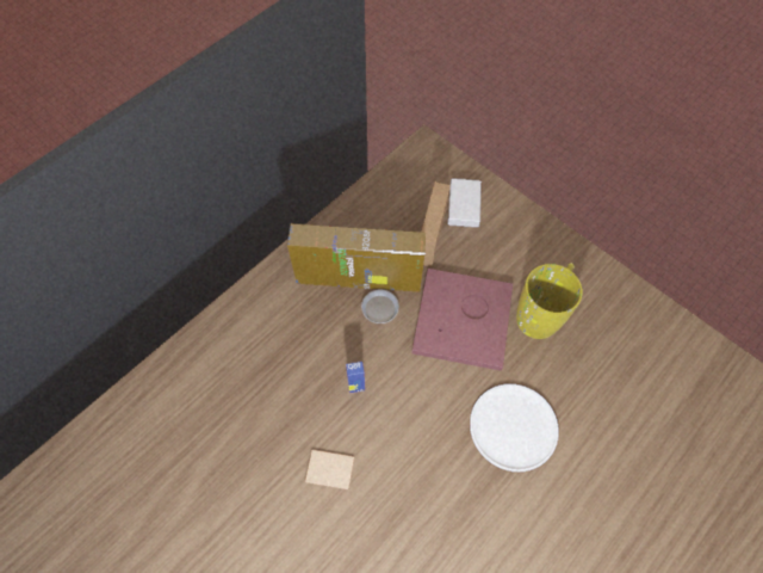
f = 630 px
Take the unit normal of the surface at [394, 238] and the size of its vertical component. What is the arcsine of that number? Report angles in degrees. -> 90
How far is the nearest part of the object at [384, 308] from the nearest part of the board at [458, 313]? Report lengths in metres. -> 0.04
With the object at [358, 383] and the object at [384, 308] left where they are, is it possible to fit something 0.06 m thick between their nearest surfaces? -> yes
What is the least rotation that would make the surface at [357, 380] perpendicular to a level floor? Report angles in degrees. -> 1
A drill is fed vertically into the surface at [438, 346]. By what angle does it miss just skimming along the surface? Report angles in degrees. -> 90
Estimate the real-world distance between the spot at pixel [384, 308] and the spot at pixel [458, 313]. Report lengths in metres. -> 0.13
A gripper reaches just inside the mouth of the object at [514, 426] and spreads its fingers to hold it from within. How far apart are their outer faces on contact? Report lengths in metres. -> 0.13
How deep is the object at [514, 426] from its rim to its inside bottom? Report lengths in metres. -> 0.01
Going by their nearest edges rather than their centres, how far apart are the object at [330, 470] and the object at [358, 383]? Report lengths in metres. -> 0.10
